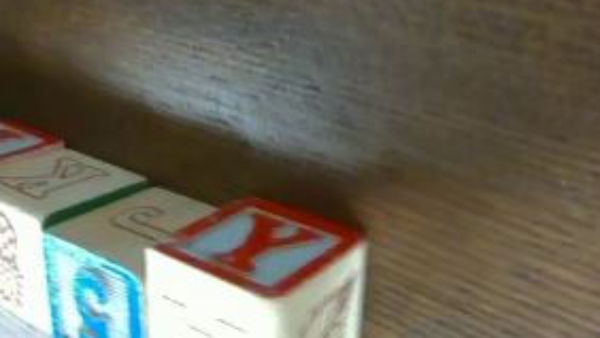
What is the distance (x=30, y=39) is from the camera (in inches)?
7.14

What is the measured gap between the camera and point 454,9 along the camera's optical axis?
110 mm

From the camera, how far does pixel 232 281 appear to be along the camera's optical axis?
0.12 m

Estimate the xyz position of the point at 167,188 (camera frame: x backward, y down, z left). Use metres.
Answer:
(-0.165, 0.004, 0.031)

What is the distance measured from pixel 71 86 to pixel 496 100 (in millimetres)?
111

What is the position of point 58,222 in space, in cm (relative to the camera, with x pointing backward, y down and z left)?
(-14.9, 1.1, 5.0)

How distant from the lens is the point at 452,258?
123 mm

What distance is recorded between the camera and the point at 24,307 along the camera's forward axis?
0.16m

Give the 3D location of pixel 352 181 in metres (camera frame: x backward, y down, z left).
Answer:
(-0.132, 0.002, -0.010)

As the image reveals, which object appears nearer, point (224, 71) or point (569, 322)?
point (569, 322)

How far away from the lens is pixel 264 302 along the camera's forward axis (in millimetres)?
113

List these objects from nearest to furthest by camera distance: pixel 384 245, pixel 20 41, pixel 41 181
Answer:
pixel 384 245 < pixel 41 181 < pixel 20 41

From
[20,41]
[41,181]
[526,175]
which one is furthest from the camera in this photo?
[20,41]

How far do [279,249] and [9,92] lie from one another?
0.11 meters

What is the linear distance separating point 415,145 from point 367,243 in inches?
0.93

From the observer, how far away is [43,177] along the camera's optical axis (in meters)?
0.16

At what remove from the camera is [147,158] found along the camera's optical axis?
0.17 metres

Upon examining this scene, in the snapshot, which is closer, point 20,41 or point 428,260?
point 428,260

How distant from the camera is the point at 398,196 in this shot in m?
0.13

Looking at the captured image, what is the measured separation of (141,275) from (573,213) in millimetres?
78

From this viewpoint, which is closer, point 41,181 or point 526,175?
point 526,175

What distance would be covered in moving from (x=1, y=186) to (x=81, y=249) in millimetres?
32
